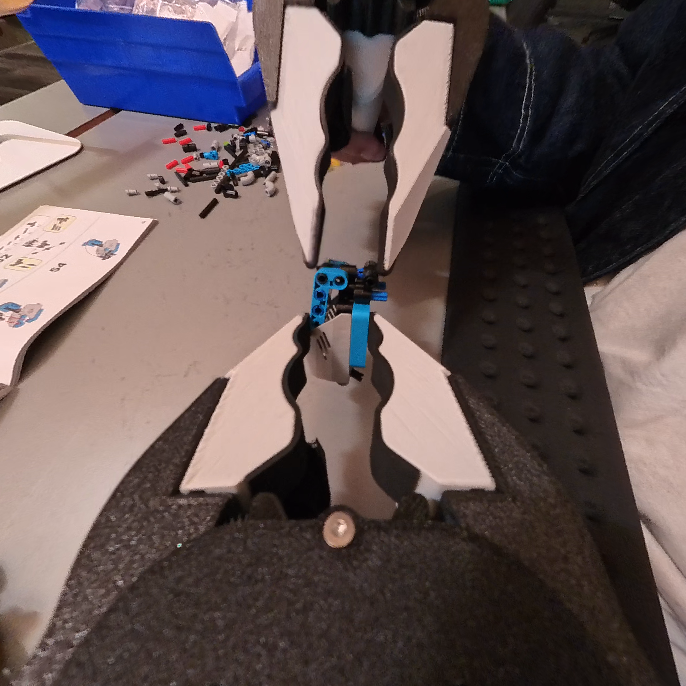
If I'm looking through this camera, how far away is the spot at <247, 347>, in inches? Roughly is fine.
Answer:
8 in
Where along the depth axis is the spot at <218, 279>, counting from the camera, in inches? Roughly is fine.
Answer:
10 in
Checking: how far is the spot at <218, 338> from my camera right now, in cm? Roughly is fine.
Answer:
21 cm
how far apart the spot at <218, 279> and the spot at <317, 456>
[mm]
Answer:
170 mm
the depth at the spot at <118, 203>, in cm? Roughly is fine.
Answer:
30 cm
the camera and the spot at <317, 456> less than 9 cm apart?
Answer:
No
